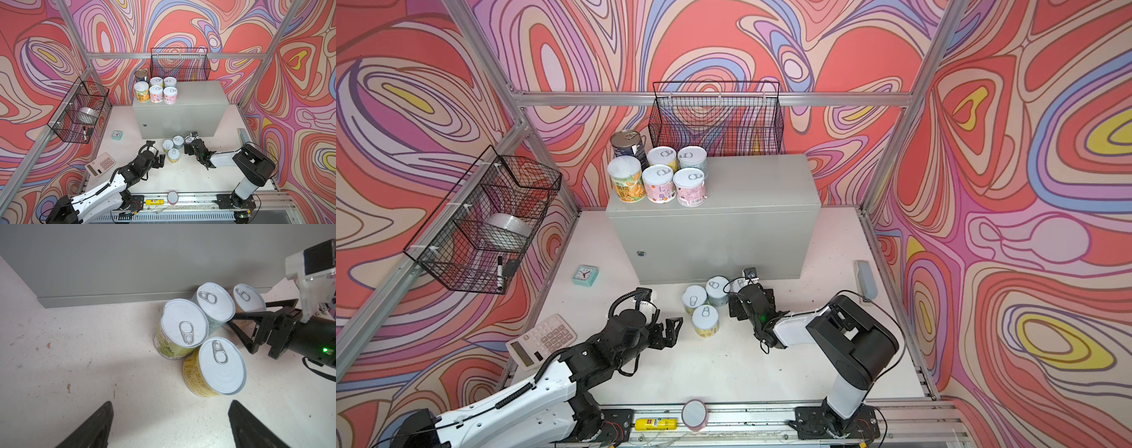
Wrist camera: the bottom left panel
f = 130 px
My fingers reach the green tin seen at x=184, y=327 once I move 2.2 centimetres right, 1.7 centimetres up and 10.6 centimetres forward.
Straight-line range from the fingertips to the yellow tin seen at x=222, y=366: 10.8 centimetres.
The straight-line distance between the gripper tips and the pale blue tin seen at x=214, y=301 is 18.1 centimetres.
